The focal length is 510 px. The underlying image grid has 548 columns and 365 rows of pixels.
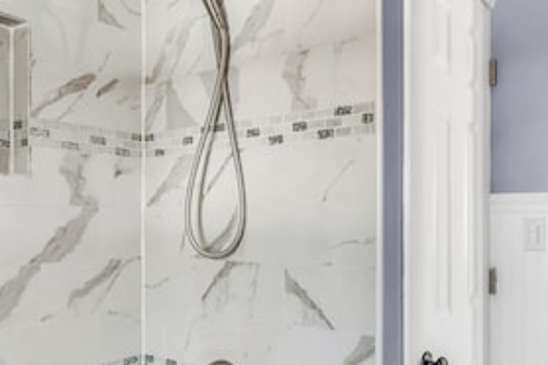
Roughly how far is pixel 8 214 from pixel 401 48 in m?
1.09

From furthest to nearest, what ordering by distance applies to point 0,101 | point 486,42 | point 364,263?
point 486,42 > point 0,101 > point 364,263

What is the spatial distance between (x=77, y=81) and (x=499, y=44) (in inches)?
56.8

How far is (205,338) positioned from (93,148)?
653mm

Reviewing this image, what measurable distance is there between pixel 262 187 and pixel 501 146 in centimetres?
98

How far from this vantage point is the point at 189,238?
155 centimetres

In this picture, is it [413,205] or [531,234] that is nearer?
[413,205]

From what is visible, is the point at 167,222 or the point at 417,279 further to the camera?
the point at 167,222

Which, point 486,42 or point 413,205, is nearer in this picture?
point 413,205

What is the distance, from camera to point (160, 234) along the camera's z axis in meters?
1.69

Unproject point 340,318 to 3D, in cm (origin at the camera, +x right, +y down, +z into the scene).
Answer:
(18, 35, 125)

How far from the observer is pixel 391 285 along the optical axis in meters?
1.21

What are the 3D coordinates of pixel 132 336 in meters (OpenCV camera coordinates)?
(-0.43, 0.50, 1.69)

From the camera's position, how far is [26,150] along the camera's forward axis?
4.94 ft

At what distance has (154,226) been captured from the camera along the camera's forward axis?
171 cm

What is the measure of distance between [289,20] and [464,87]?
642mm

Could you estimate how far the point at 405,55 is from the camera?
130 cm

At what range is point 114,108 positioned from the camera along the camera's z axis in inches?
66.9

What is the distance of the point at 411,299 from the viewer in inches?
49.6

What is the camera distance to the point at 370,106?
1243 millimetres

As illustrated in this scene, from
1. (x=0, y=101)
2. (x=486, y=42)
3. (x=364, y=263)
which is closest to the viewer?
(x=364, y=263)

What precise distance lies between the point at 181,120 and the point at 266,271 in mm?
557

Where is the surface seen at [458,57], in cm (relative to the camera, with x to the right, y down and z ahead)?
(61, -40, 162)
